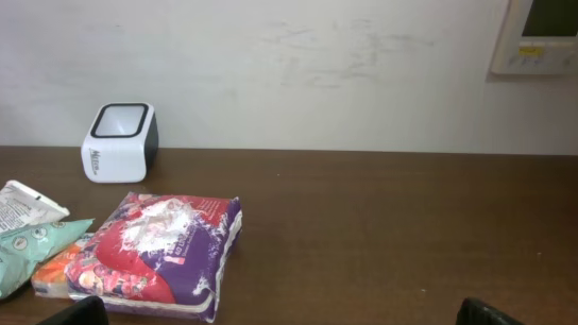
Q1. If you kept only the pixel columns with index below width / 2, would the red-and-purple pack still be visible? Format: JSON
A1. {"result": "yes"}

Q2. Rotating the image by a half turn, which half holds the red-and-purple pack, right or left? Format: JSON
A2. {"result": "right"}

